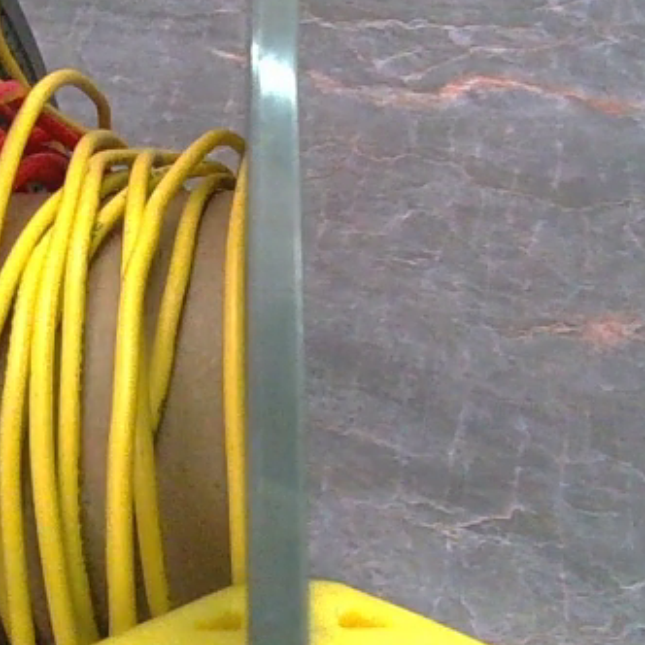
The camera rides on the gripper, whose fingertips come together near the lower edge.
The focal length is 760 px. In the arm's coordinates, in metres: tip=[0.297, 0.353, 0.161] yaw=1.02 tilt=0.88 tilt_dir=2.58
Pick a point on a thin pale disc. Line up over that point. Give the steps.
Thin pale disc: at (276, 263)
Going straight down, the gripper lands at: (294, 619)
Offset right in the image ~ -0.003 m
Offset up in the image ~ 0.022 m
Image right, in the arm's axes = (cos(yaw), sin(yaw)) = (cos(1.02), sin(1.02)) = (0.523, 0.852)
Image up, in the arm's axes = (-sin(yaw), cos(yaw)) = (-0.852, 0.523)
Move = offset right * image right + offset up * image up = -0.003 * (0.523, 0.852) + 0.022 * (-0.852, 0.523) = (-0.020, 0.009) m
Goal = tip + move = (0.297, 0.353) + (-0.020, 0.009) = (0.277, 0.362) m
Distance to move = sqrt((-0.020)**2 + 0.009**2) = 0.022 m
Lined up to begin with (within 0.02 m)? 0.022 >= 0.02, so no
